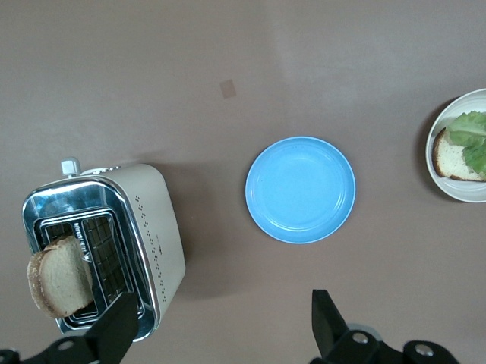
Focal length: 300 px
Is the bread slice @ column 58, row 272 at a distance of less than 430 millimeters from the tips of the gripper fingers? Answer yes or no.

yes

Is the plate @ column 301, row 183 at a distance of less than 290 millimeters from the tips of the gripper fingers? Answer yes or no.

no

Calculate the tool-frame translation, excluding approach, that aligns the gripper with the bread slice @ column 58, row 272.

232 millimeters to the left; 69 millimeters down

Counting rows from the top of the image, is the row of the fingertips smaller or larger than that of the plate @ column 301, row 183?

larger

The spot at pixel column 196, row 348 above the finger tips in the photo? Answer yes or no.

no

